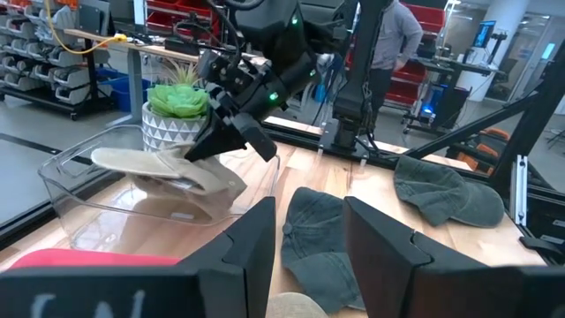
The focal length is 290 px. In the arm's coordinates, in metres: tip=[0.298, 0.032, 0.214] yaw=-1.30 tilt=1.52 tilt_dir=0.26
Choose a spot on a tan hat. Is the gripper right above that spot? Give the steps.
Tan hat: pixel (168, 172)
Where the gripper would land: below the image
Error right in the image: about -0.130 m
Error up in the image: about 0.206 m
Image right, in the arm's axes = (cos(yaw), sin(yaw)) = (cos(-1.30), sin(-1.30)) = (0.267, -0.964)
Image up, in the arm's axes = (-sin(yaw), cos(yaw)) = (0.964, 0.267)
Move = error right * image right + error up * image up = -0.130 * (0.267, -0.964) + 0.206 * (0.964, 0.267) = (0.164, 0.180) m
Target = tip + move = (0.298, 0.032) + (0.164, 0.180) = (0.462, 0.212) m
Length of the move = sqrt(0.164^2 + 0.180^2) = 0.244 m
Lined up (within 0.02 m)? 0.244 >= 0.02, so no
